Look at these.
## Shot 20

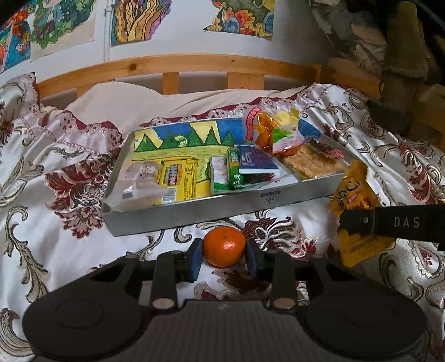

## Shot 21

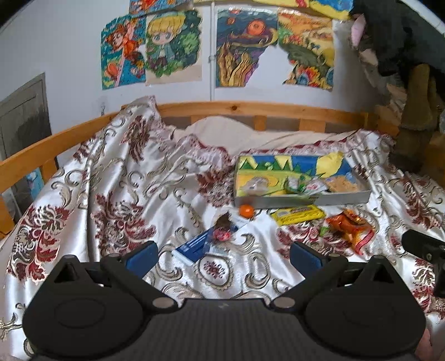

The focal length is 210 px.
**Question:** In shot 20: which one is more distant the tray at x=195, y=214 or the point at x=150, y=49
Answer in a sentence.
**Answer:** Out of the tray at x=195, y=214 and the point at x=150, y=49, the one further from the camera is the point at x=150, y=49.

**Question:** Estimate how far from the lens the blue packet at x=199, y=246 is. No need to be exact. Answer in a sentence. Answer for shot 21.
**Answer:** In camera coordinates, the blue packet at x=199, y=246 has a depth of 0.34 m.

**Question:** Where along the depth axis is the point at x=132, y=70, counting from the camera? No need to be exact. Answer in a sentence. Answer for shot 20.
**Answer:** Looking through the camera, the point at x=132, y=70 is about 0.45 m away.

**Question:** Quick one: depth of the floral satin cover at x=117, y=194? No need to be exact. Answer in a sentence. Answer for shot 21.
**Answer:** Measured from the camera, the floral satin cover at x=117, y=194 is 0.40 m away.

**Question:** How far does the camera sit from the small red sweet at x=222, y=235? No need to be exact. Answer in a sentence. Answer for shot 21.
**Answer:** The small red sweet at x=222, y=235 has a depth from the camera of 0.36 m.

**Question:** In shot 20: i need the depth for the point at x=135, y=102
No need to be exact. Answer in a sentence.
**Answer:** The point at x=135, y=102 appears at a camera distance of 0.44 m.

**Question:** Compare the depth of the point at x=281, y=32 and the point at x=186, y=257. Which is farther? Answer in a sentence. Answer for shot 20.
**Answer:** Of the two, the point at x=281, y=32 and the point at x=186, y=257, the farther is the point at x=281, y=32.

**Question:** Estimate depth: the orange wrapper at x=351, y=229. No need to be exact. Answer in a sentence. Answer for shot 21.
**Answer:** The estimated depth of the orange wrapper at x=351, y=229 from the camera is 0.33 m.

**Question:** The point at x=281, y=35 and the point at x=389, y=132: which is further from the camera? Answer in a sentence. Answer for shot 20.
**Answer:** Between the point at x=281, y=35 and the point at x=389, y=132, the more distant from the lens is the point at x=281, y=35.

